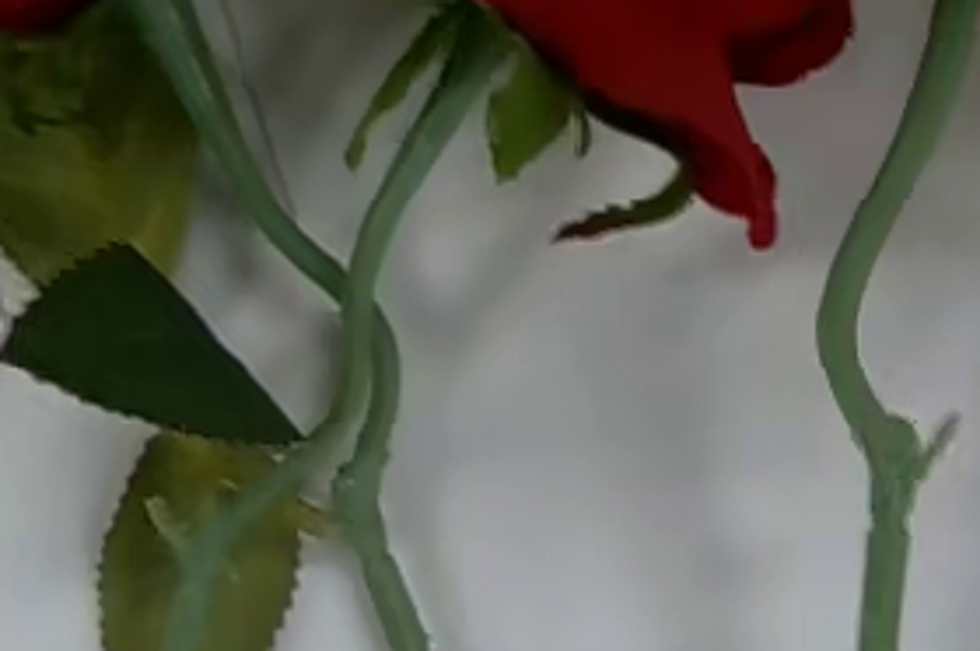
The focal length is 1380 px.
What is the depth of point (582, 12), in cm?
15.7
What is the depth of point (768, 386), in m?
0.22
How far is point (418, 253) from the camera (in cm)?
21.8
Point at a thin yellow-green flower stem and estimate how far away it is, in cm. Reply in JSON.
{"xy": [897, 460], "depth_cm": 21.4}
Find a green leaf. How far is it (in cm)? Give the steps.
Location: (120, 334)
Opposite edges: (43, 293), (273, 403)
Apparent span = sqrt((273 - 43)^2 + (403 - 293)^2) = 255 px
Actual span: about 3.4 cm
Distance = focal length * actual span / apparent span = 1380 * 3.4 / 255 = 18.4 cm
